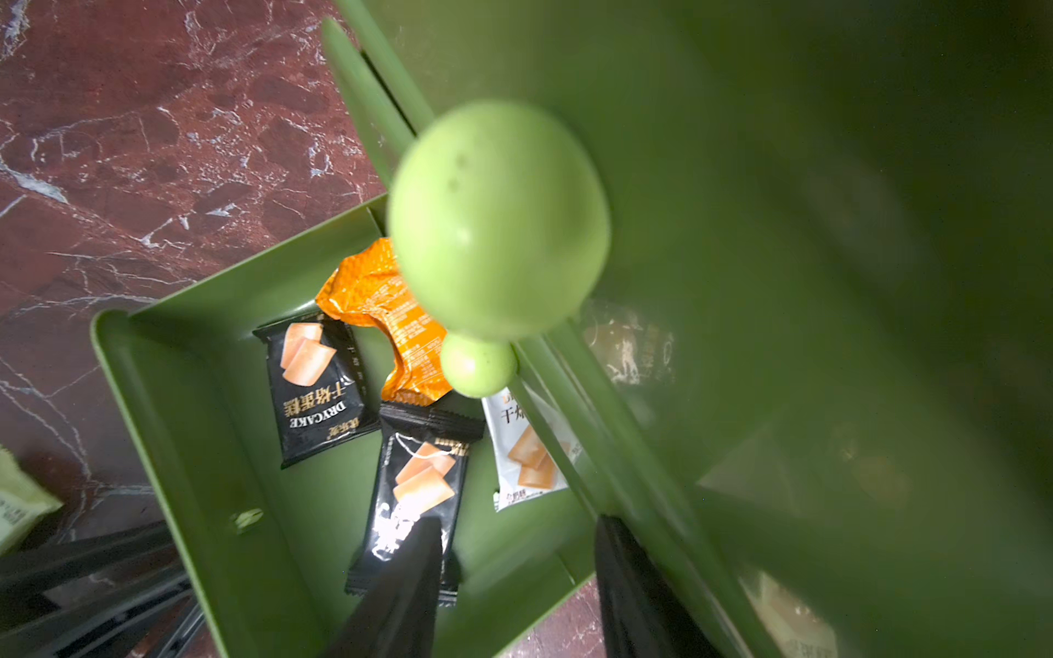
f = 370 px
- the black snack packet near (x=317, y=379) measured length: 6.7 cm
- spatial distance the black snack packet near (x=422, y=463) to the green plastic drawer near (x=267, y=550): 7.6 cm
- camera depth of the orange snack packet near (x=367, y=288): 20.1 cm
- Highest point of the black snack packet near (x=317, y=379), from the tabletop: 2.6 cm
